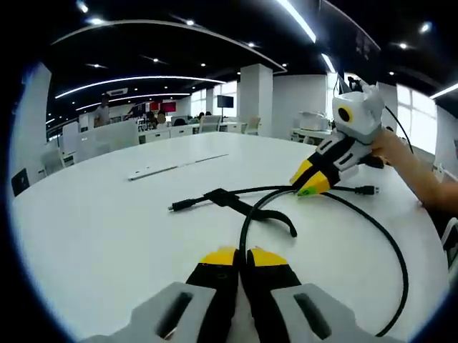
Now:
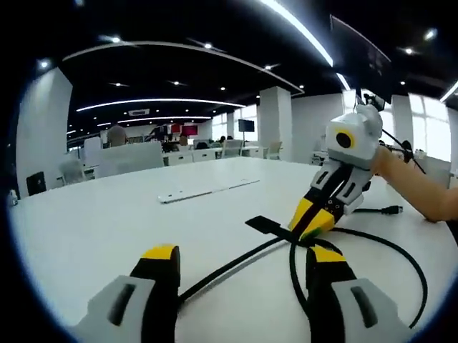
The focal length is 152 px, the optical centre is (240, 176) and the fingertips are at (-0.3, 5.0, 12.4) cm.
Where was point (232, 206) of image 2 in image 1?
[195, 180]
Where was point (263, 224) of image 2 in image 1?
[222, 196]
